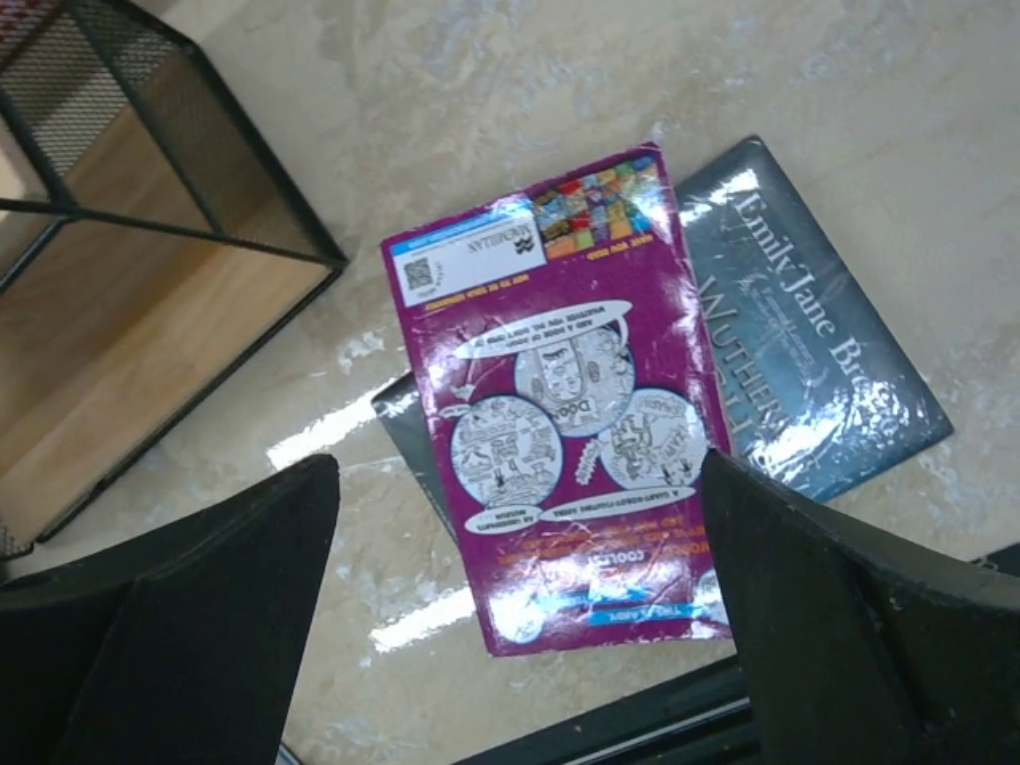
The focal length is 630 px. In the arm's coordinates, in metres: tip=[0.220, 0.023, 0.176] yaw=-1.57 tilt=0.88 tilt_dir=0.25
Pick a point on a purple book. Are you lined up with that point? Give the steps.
Purple book: at (550, 367)
Going straight down, the gripper lands at: (598, 427)
Error right in the picture ~ -0.020 m
Error up in the picture ~ 0.025 m
Picture right, in the arm's axes = (cos(yaw), sin(yaw)) = (cos(-1.57), sin(-1.57)) = (0.001, -1.000)
Picture up, in the arm's axes = (-sin(yaw), cos(yaw)) = (1.000, 0.001)
Move = error right * picture right + error up * picture up = -0.020 * (0.001, -1.000) + 0.025 * (1.000, 0.001) = (0.025, 0.020) m
Target = tip + move = (0.220, 0.023) + (0.025, 0.020) = (0.245, 0.043) m
Length of the move = sqrt(0.025**2 + 0.020**2) = 0.032 m
Lined up (within 0.02 m)? 0.032 >= 0.02, so no
